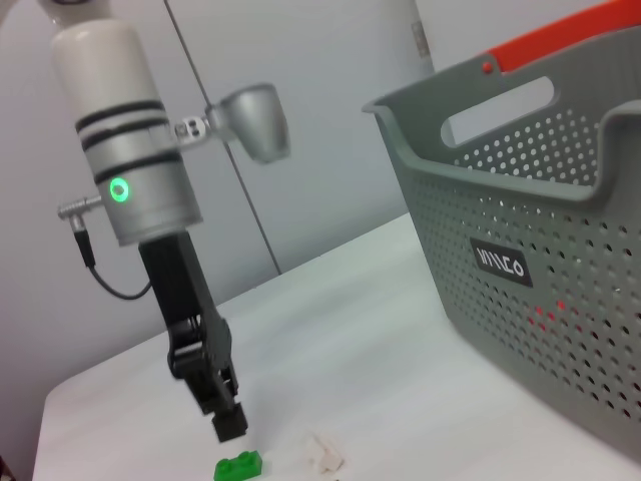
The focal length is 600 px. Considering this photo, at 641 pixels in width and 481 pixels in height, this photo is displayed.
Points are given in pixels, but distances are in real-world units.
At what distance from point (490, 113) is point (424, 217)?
1.143 feet

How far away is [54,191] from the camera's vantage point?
0.723 m

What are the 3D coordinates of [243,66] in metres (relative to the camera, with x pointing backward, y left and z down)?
(-0.758, 0.102, -0.219)

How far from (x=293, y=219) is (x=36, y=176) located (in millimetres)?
319

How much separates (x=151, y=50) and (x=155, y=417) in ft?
1.392

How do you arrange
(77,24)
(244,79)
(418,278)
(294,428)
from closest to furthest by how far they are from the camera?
(77,24) < (294,428) < (418,278) < (244,79)

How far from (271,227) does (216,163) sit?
11.4cm

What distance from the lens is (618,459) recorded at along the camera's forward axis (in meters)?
0.328

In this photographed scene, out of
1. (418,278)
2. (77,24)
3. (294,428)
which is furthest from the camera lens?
(418,278)

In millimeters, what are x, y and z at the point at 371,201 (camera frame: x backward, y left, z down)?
(-855, -63, -58)

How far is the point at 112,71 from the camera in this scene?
1.140ft

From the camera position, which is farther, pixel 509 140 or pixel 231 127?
pixel 509 140

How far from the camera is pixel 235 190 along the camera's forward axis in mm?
799

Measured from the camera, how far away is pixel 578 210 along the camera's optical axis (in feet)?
0.853

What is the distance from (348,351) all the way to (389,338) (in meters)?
0.038

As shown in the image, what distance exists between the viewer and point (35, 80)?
0.690m

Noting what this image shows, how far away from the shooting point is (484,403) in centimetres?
40.9

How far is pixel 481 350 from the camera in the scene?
0.451 metres

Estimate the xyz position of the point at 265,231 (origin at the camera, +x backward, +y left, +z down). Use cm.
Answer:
(-82.6, 8.2, -1.5)

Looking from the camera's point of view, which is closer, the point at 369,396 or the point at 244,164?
the point at 369,396

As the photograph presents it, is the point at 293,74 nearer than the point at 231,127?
No

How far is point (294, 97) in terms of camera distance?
78.5 cm

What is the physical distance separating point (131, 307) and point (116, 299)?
22mm
